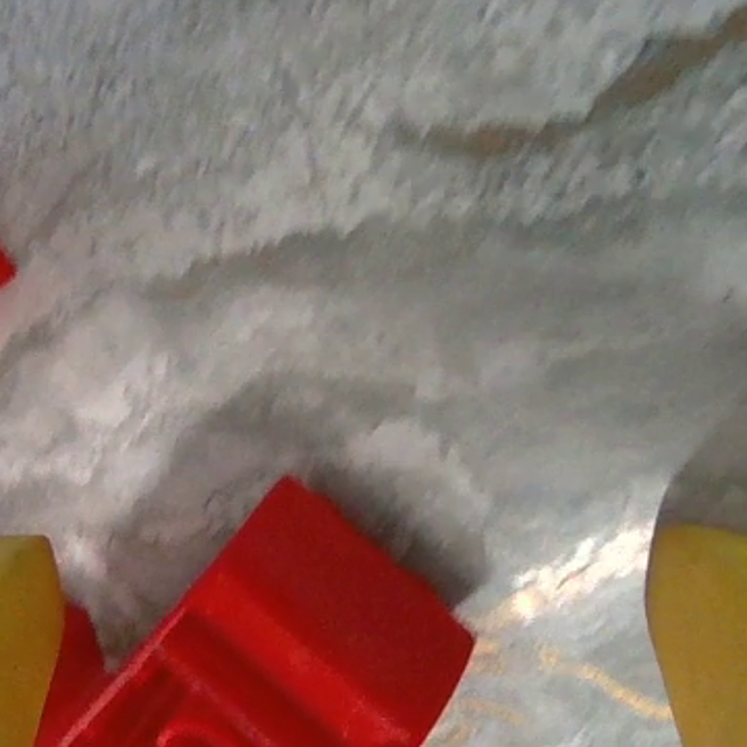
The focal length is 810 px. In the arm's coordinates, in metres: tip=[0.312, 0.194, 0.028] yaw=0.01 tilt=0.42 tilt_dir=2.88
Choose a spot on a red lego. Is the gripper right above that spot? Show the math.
Red lego: pixel (306, 652)
Where the gripper would land: (375, 539)
Error right in the picture ≈ -0.004 m
Error up in the picture ≈ -0.009 m
Picture right, in the arm's axes = (cos(yaw), sin(yaw)) = (cos(0.01), sin(0.01)) = (1.000, 0.010)
Picture up, in the arm's axes = (-sin(yaw), cos(yaw)) = (-0.010, 1.000)
Move = error right · picture right + error up · picture up = -0.004 · (1.000, 0.010) + (-0.009) · (-0.010, 1.000) = (-0.004, -0.009) m
Target = tip + move = (0.312, 0.194) + (-0.004, -0.009) = (0.308, 0.185) m
Distance to move = √((-0.004)² + (-0.009)²) = 0.010 m
Lined up (within 0.02 m)? 0.010 < 0.02, so yes
